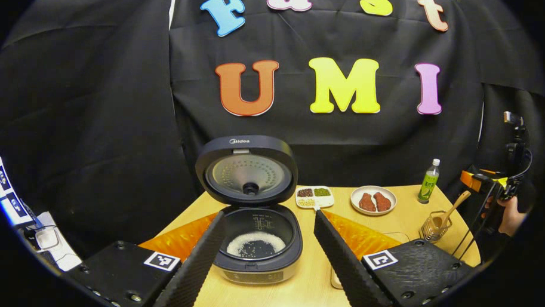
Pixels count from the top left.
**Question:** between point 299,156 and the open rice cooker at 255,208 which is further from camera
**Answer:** The farther one is point 299,156.

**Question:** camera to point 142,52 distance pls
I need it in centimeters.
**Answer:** Point 142,52 sits about 63.2 cm away.

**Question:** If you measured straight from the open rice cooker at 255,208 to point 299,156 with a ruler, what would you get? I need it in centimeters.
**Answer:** approx 48.9 cm

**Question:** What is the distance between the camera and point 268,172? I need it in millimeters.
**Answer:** It's 417 mm away.

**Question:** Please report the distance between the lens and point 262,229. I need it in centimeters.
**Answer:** I'd estimate 50.5 cm.

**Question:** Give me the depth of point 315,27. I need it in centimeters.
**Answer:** Point 315,27 sits about 68.1 cm away.

